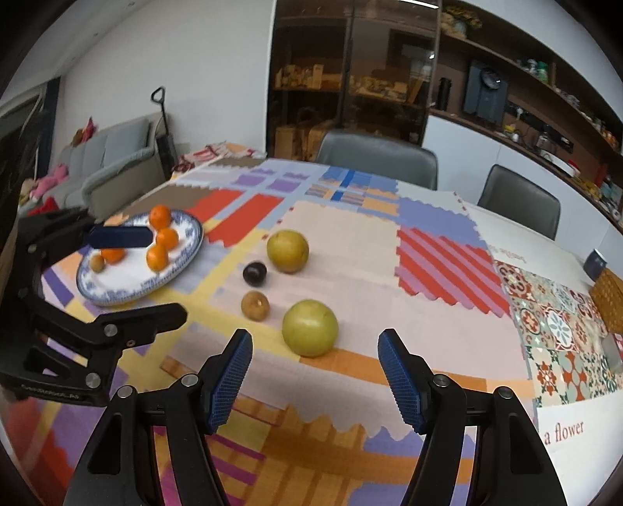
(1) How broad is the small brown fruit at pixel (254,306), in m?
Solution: 0.028 metres
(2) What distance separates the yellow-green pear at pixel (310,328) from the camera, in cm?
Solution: 18.3 centimetres
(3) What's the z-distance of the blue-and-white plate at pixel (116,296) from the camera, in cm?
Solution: 20.7 centimetres
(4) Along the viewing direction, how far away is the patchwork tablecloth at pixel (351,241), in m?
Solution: 0.347 metres
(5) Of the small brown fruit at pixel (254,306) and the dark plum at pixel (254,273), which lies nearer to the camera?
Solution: the small brown fruit
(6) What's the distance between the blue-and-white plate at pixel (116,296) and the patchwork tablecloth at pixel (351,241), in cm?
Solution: 32.4 centimetres
